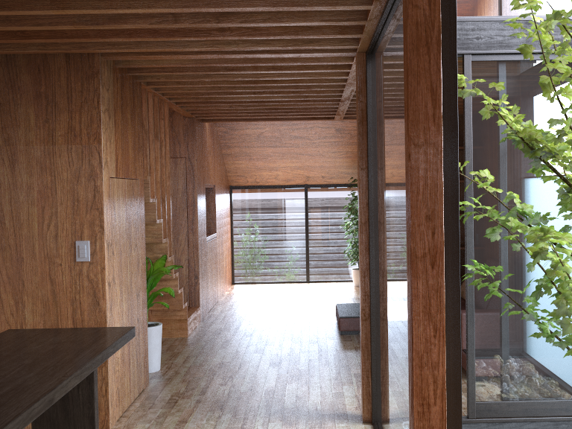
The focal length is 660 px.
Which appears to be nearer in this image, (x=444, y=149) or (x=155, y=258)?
(x=444, y=149)

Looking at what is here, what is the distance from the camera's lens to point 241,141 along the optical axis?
940 centimetres

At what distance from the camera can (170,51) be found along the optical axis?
12.9ft

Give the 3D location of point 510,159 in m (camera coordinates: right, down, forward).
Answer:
(1.40, -0.34, 4.04)

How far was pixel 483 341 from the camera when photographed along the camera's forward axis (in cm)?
408

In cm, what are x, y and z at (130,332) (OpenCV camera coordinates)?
(-84, 64, 363)

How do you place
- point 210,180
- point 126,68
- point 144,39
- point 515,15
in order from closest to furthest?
point 144,39
point 515,15
point 126,68
point 210,180

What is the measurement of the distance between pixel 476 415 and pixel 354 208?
577cm

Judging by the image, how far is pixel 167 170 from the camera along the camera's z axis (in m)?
6.17

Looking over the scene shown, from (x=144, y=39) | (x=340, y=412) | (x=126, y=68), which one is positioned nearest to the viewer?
(x=144, y=39)

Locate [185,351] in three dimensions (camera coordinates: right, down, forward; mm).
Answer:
(-914, 1257, 6110)

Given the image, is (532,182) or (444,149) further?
(532,182)

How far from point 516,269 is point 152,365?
2992 millimetres

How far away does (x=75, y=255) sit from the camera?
412cm

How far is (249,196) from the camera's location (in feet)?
34.3

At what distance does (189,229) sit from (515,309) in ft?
13.9

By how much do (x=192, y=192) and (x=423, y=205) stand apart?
18.6 feet

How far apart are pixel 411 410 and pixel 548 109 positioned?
2.66 m

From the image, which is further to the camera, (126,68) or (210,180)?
(210,180)

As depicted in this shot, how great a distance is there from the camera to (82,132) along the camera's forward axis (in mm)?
4088

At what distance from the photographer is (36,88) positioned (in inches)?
161

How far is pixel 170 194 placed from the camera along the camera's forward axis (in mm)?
6182

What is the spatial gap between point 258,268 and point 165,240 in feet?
15.7
